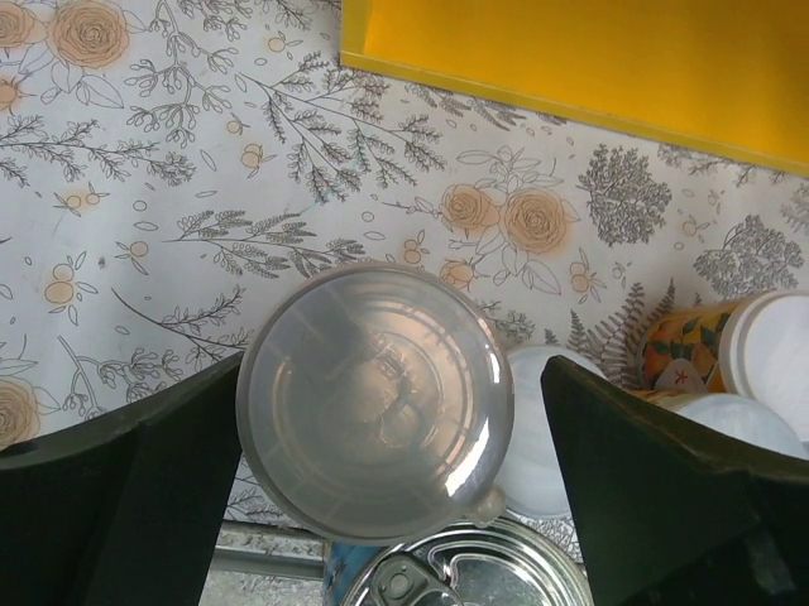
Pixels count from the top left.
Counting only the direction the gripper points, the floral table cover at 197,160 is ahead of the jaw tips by 0.14 meters.
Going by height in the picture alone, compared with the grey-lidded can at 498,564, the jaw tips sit higher.
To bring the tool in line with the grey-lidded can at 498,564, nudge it right.
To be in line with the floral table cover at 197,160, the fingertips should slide 0.11 meters to the left.
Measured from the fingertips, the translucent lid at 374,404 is 0.04 meters away.
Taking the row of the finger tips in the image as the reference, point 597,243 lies above it.
